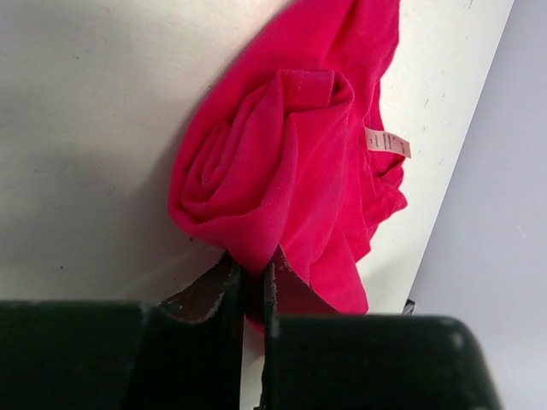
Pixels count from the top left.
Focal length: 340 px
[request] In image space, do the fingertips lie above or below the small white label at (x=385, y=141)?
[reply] Below.
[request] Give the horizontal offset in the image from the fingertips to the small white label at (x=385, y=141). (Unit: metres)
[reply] 0.100 metres right.
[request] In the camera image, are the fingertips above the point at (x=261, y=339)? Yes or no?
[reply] Yes.
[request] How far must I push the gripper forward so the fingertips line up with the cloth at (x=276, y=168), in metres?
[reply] ~0.021 metres.
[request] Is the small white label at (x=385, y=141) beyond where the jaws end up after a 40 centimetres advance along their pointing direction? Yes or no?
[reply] No.
